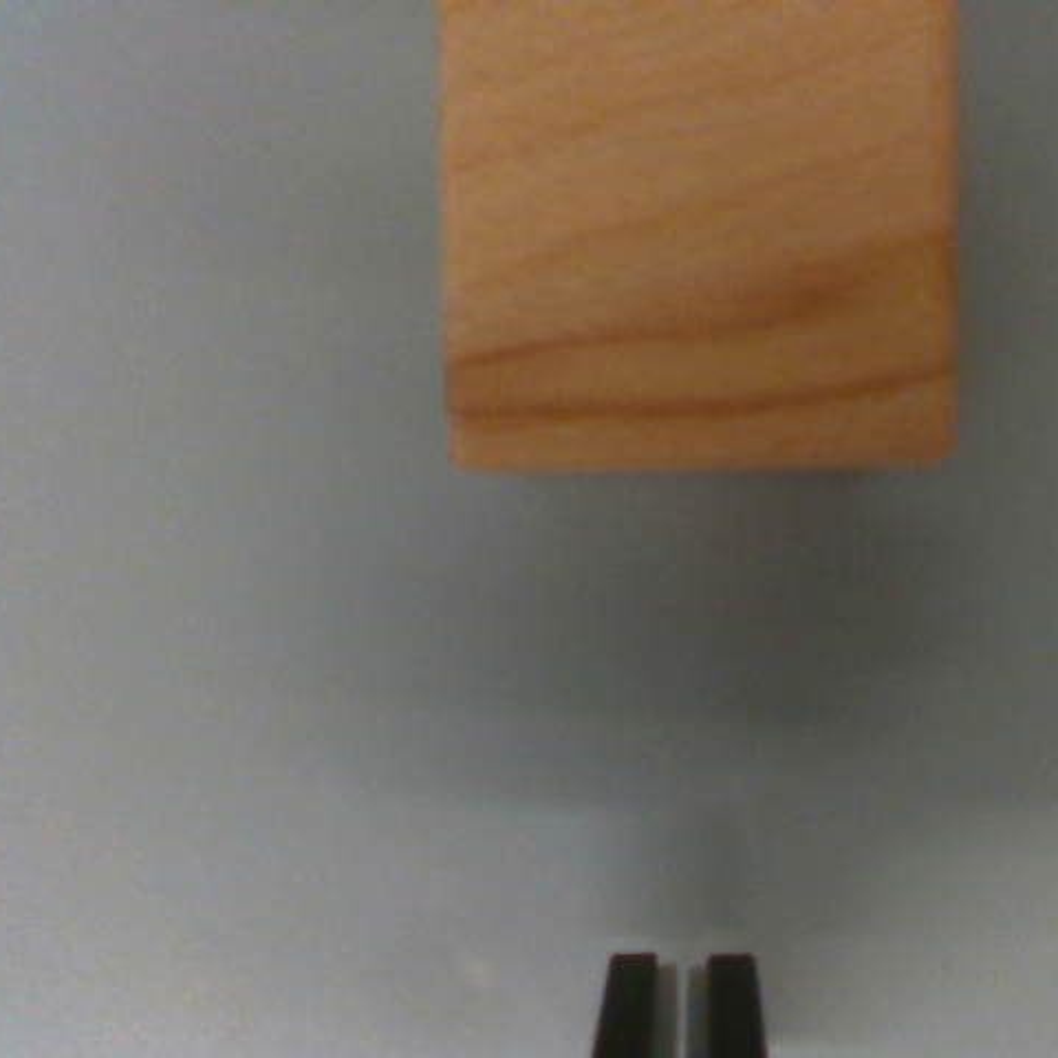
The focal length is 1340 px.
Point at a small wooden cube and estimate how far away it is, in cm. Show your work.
Pixel: (699, 192)
Edges: (442, 236), (953, 230)
Span in the image = √((953 − 442)² + (236 − 230)²) = 511 px
True span ≈ 4.3 cm
Depth = focal length × true span ÷ span in the image = 1340 × 4.3 ÷ 511 = 11.3 cm
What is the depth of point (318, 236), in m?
0.154
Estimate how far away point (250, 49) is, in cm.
15.3
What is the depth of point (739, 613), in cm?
15.8
